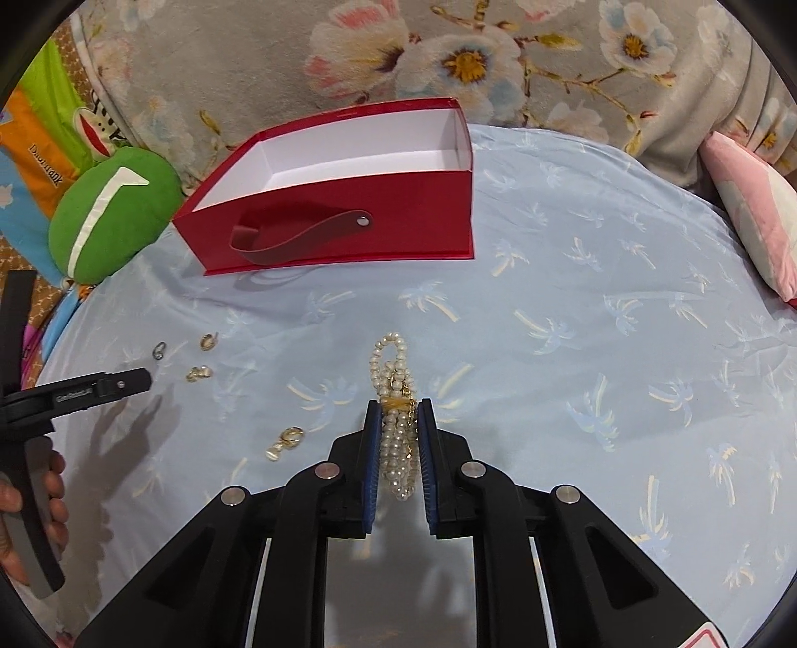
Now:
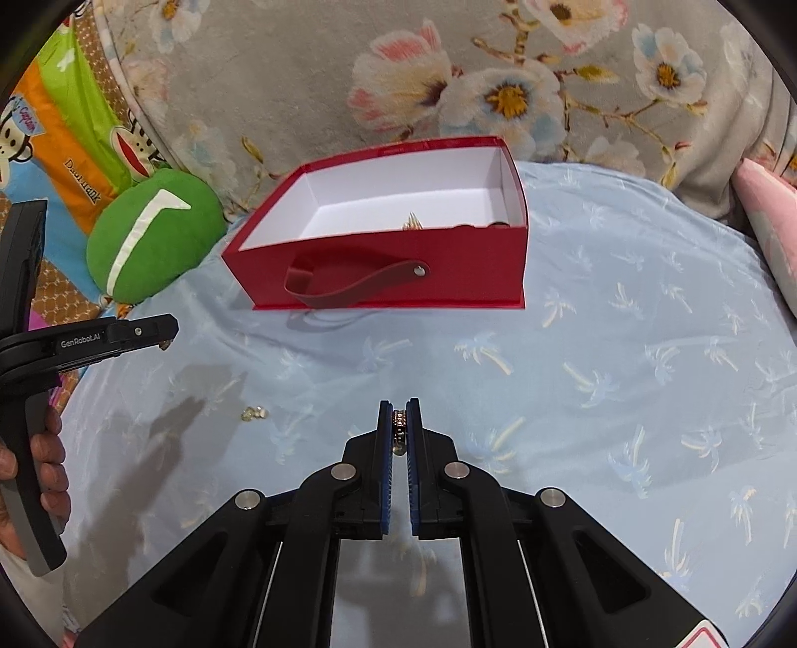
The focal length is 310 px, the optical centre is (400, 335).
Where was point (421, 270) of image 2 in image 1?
[365, 220]
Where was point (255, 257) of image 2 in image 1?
[202, 218]
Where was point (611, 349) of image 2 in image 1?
[567, 298]
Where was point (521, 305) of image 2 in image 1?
[470, 256]
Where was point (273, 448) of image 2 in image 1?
[215, 407]
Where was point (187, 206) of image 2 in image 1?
[145, 181]
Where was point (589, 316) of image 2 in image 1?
[543, 266]
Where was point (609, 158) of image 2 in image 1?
[570, 124]
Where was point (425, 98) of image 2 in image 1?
[381, 65]
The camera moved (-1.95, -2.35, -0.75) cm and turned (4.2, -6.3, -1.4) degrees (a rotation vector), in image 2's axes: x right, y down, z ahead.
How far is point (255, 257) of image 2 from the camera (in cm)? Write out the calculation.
Match in image 1: (202, 218)
Lens distortion: too large to triangulate
Depth by eye: about 29.8 cm
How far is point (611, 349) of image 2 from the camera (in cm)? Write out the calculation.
Match in image 1: (567, 298)
Lens distortion: too large to triangulate
Depth by eye: about 22.9 cm
